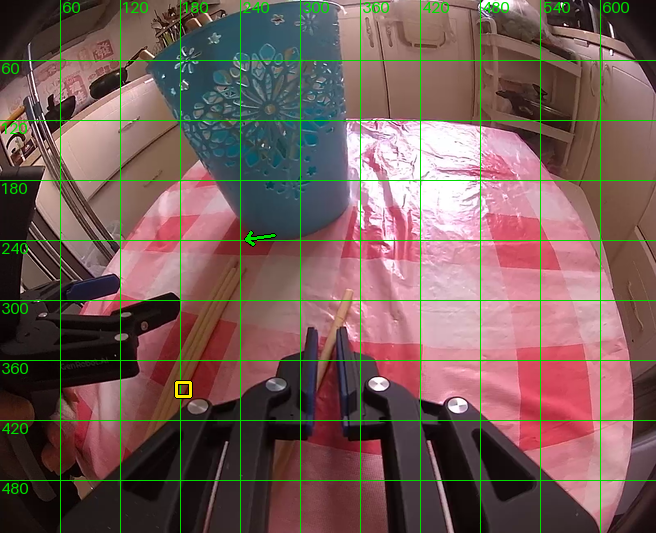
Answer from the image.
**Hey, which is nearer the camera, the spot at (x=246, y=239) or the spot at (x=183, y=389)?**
Pretty sure it's the spot at (x=183, y=389).

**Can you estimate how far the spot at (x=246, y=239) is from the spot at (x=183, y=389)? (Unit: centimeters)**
Close to 13.2 centimeters.

